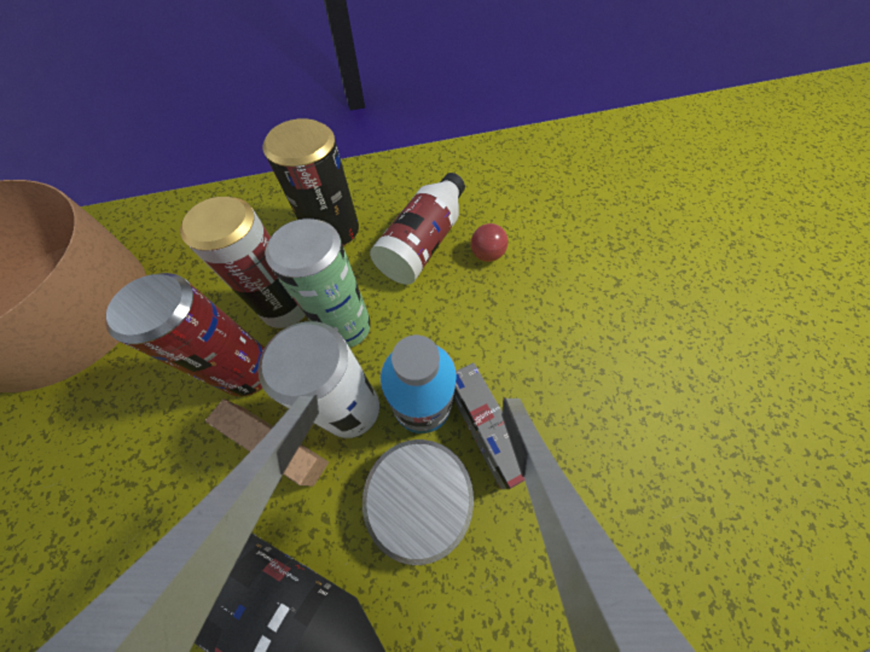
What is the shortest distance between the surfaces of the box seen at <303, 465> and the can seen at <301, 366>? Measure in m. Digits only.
0.021

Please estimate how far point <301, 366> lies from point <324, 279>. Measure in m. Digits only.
0.072

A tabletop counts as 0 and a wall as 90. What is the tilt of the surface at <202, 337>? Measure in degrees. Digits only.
90

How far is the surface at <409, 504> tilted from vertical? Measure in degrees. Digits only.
90

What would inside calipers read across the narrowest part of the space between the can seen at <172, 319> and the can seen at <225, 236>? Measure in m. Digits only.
0.023

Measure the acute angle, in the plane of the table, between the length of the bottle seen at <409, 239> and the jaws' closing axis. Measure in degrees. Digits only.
62

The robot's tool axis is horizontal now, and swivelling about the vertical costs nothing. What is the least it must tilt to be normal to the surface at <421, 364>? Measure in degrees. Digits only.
90

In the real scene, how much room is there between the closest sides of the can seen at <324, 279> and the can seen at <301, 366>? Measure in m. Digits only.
0.036

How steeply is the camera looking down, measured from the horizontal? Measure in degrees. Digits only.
63

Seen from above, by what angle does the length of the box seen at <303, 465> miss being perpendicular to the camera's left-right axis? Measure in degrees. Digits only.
61

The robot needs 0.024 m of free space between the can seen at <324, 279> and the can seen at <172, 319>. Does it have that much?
yes

